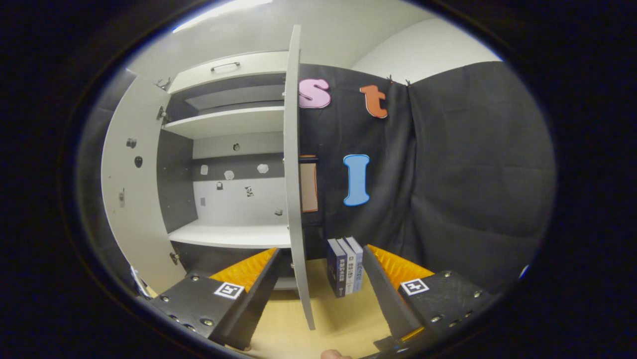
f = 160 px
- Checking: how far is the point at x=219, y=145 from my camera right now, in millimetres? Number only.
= 619
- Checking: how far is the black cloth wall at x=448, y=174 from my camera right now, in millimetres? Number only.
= 578
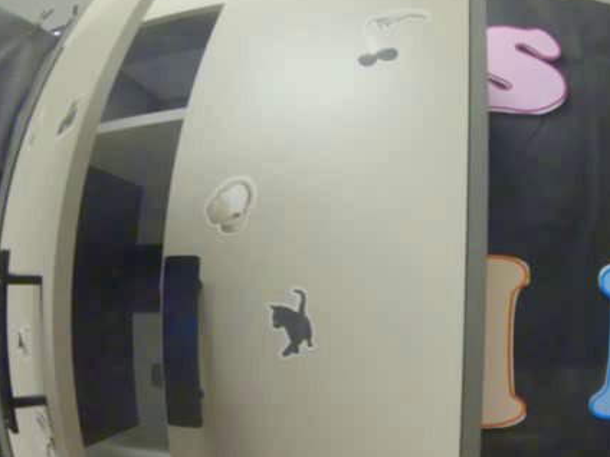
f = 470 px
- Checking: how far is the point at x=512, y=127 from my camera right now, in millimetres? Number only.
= 720
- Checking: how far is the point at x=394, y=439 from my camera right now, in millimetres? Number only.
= 323
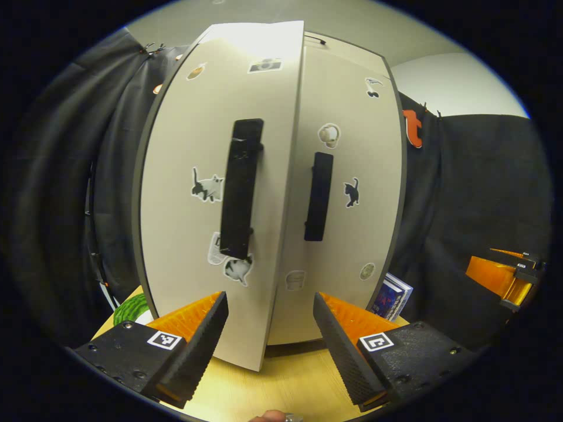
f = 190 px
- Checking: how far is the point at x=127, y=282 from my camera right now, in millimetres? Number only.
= 547
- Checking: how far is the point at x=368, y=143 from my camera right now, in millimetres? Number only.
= 212
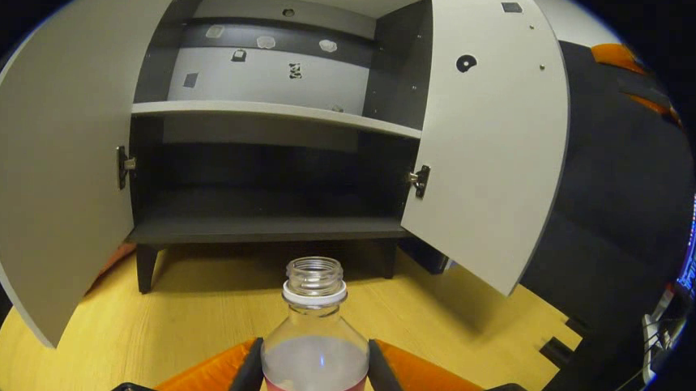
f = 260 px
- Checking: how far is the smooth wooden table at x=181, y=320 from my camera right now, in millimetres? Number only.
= 243
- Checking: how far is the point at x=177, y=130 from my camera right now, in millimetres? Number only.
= 445
